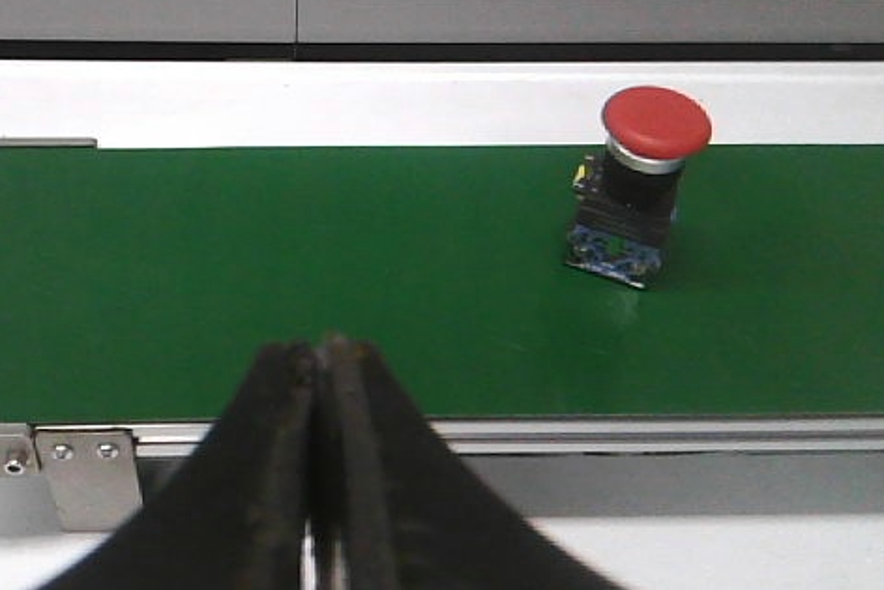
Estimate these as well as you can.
grip width for the red-capped button near (658, 122) = 4.0 centimeters
